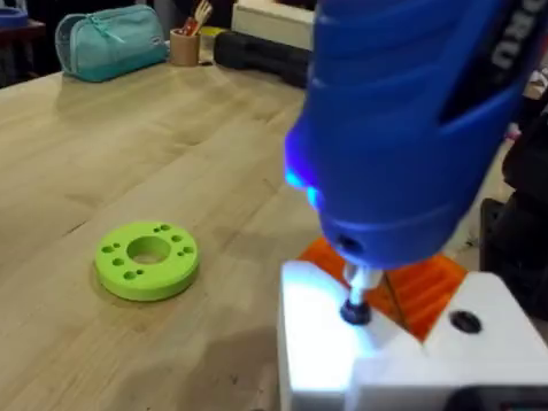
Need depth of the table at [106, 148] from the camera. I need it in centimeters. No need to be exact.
52 centimetres
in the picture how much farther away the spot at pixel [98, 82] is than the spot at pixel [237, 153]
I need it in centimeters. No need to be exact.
11 centimetres
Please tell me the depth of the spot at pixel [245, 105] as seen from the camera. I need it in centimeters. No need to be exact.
71 centimetres
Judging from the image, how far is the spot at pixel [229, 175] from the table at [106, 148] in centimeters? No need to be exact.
16 centimetres
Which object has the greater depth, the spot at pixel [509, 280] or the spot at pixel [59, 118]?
the spot at pixel [59, 118]
